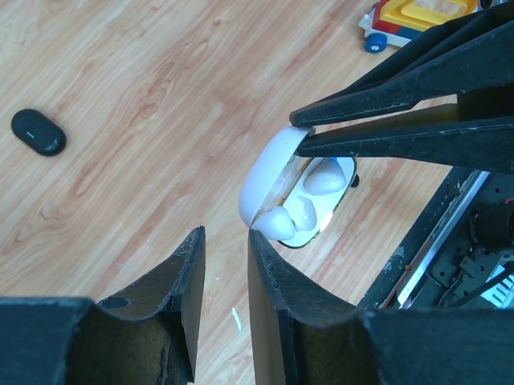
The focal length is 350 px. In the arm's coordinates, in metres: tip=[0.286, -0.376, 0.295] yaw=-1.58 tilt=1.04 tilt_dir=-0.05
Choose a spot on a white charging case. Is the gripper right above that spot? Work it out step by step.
White charging case: at (274, 188)
Where the gripper would land: (209, 243)
Offset right in the picture ~ 0.020 m
Offset up in the picture ~ 0.020 m
Picture right, in the arm's axes = (cos(yaw), sin(yaw)) = (cos(-1.58), sin(-1.58)) = (-0.009, -1.000)
Picture up, in the arm's axes = (-sin(yaw), cos(yaw)) = (1.000, -0.009)
Move = offset right * picture right + offset up * picture up = 0.020 * (-0.009, -1.000) + 0.020 * (1.000, -0.009) = (0.020, -0.020) m
New position = tip + move = (0.286, -0.376) + (0.020, -0.020) = (0.306, -0.396) m
Length of the move = sqrt(0.020**2 + (-0.020)**2) = 0.028 m
Lined up (within 0.02 m)? 0.028 >= 0.02, so no
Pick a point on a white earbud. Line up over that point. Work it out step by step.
White earbud: at (326, 180)
Where the gripper would land: (209, 243)
Offset right in the picture ~ 0.044 m
Offset up in the picture ~ 0.024 m
Picture right, in the arm's axes = (cos(yaw), sin(yaw)) = (cos(-1.58), sin(-1.58)) = (-0.009, -1.000)
Picture up, in the arm's axes = (-sin(yaw), cos(yaw)) = (1.000, -0.009)
Move = offset right * picture right + offset up * picture up = 0.044 * (-0.009, -1.000) + 0.024 * (1.000, -0.009) = (0.024, -0.044) m
New position = tip + move = (0.286, -0.376) + (0.024, -0.044) = (0.310, -0.420) m
Length of the move = sqrt(0.024**2 + (-0.044)**2) = 0.050 m
Lined up to begin with (within 0.02 m)? 0.050 >= 0.02, so no
